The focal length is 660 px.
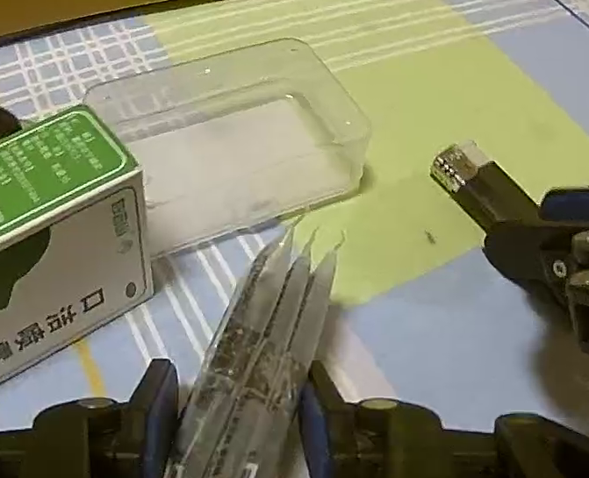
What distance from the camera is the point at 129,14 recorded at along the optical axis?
275 millimetres

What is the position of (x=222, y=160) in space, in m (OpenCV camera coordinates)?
(-0.025, -0.028, 0.228)

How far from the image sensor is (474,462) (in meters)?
0.094

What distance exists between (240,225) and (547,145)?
0.452 feet

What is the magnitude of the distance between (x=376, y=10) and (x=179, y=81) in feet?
0.359

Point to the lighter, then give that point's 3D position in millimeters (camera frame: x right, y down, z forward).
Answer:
(477, 178), at (66, -21, 229)

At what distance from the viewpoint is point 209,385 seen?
5.15 inches

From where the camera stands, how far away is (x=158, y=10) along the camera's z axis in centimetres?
27.9

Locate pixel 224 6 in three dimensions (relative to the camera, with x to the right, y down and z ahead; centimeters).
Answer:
(-3.1, -10.6, 28.6)

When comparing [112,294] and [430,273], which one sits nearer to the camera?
[112,294]

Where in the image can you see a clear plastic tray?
[232, 139]

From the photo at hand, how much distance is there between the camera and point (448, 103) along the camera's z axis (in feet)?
0.876

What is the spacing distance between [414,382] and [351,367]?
2.0 cm

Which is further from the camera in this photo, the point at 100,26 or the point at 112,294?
the point at 100,26

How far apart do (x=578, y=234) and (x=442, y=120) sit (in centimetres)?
10.0

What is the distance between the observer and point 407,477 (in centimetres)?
8.2

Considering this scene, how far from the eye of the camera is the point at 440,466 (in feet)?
0.276

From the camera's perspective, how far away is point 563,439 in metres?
0.087

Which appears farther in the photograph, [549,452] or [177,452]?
[177,452]
